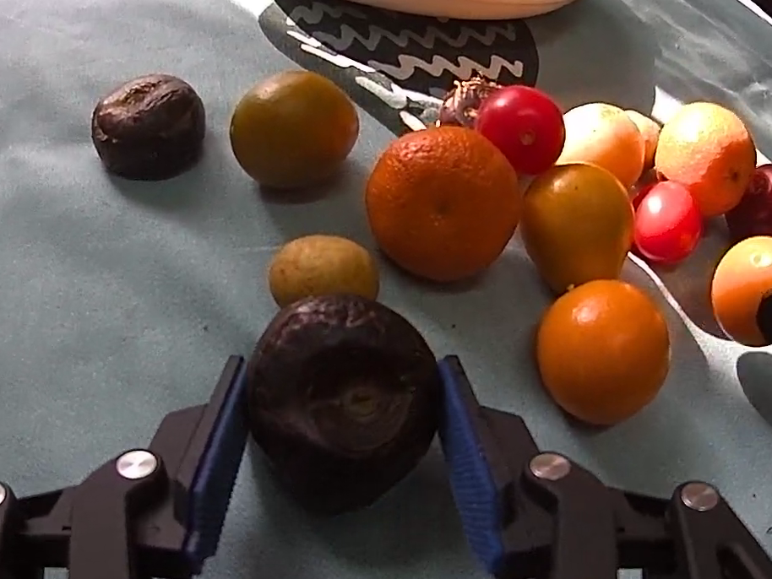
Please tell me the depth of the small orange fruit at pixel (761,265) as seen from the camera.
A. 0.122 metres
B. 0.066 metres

A

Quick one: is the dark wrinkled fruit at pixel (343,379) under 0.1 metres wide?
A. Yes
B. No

A

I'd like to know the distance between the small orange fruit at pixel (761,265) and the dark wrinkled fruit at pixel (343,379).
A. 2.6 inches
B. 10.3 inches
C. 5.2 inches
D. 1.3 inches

C

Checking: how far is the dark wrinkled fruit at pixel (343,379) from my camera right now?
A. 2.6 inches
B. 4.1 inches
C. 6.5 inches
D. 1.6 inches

B

